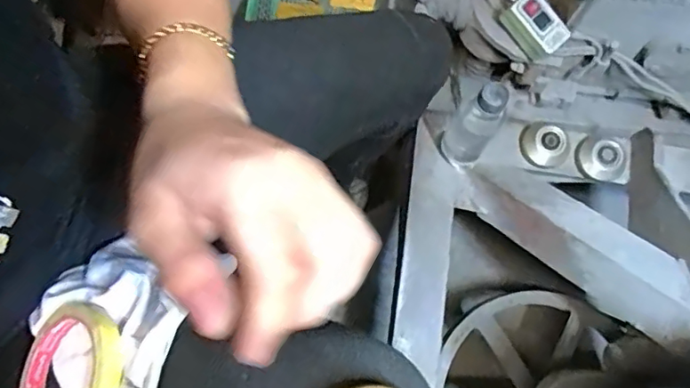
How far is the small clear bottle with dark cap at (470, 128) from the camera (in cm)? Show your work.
Endpoints: (503, 84), (447, 160)
Physical size: about 10.9 cm
Apparent size = sqrt((503 - 447)^2 + (160 - 84)^2) = 94 px
Focal length: about 550 px
Distance from the camera = focal length * physical size / apparent size = 550 * 10.9 / 94 = 63.8 cm
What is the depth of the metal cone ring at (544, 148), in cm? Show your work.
Endpoints: (519, 145), (569, 145)
Physical size: about 6.5 cm
Apparent size = 569 - 519 = 50 px
Distance from the camera = focal length * physical size / apparent size = 550 * 6.5 / 50 = 71.5 cm
